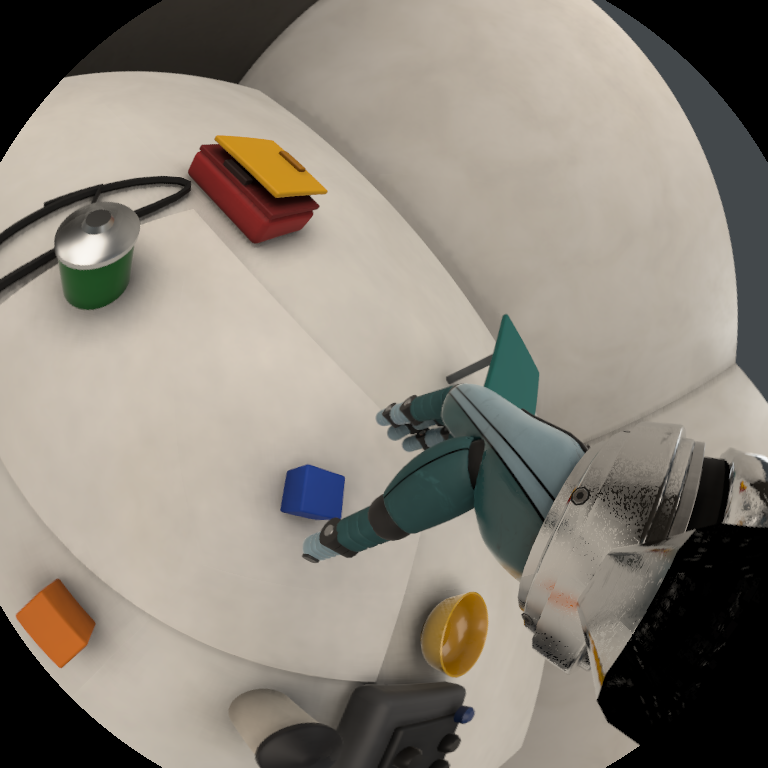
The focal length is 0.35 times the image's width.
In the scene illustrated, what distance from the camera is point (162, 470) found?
4.79 inches

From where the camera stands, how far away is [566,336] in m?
0.979

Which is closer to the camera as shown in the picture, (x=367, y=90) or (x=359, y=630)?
(x=359, y=630)

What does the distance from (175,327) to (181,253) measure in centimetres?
8.5

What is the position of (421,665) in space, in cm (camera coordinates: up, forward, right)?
(-31.7, 17.8, 4.2)

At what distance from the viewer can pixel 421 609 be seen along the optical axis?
221mm

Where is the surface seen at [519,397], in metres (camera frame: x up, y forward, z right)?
(-0.018, 0.327, 0.182)

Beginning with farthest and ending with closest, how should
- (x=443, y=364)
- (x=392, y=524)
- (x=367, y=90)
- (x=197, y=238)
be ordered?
(x=367, y=90) > (x=443, y=364) > (x=197, y=238) > (x=392, y=524)

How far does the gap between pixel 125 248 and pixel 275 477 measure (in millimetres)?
198

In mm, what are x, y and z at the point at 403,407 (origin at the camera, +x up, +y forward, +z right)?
(-13, 153, 11)

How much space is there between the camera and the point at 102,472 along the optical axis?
0.291ft

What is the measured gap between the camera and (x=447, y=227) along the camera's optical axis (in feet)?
2.872

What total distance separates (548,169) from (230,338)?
110.0cm

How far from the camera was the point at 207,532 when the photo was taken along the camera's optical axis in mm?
127

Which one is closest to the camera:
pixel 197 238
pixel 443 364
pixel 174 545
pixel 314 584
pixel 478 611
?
pixel 174 545

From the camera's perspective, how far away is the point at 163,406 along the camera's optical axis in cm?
13.7

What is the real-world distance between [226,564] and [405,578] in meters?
0.179

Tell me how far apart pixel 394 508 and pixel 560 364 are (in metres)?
1.293

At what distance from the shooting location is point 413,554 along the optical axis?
9.67 inches

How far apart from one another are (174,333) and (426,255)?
2.533 ft

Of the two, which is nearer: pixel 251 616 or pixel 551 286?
pixel 251 616

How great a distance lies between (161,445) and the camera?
127mm

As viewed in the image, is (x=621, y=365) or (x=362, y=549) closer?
(x=362, y=549)
